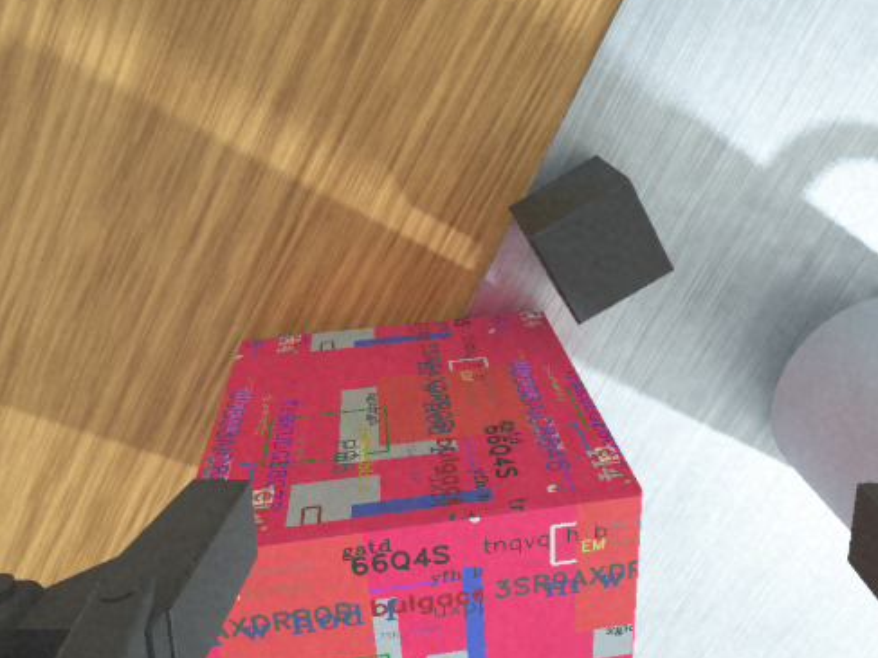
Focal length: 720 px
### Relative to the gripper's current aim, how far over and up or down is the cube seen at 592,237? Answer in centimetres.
Approximately 1.9 centimetres right and 2.8 centimetres up.

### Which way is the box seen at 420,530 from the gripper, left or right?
Left, no doubt.

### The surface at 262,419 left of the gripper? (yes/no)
yes

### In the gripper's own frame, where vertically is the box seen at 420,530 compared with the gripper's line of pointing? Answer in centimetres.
Target offset 2.2 centimetres down.

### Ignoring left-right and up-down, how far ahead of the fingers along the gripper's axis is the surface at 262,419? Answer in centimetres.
It's 7.0 centimetres.

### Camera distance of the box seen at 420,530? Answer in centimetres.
I'd say 15.2 centimetres.

